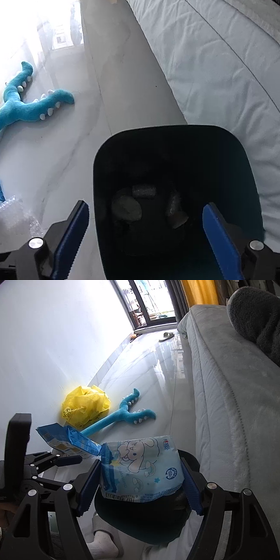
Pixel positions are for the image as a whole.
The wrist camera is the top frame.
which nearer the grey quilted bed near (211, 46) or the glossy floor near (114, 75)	grey quilted bed
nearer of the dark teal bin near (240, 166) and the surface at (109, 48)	dark teal bin near (240, 166)
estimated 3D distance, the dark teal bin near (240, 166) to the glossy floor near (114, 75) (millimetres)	525
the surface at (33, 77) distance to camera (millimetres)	615
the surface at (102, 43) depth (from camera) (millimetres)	728
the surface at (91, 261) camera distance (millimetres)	408
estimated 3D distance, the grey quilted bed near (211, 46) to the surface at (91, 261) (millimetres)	517
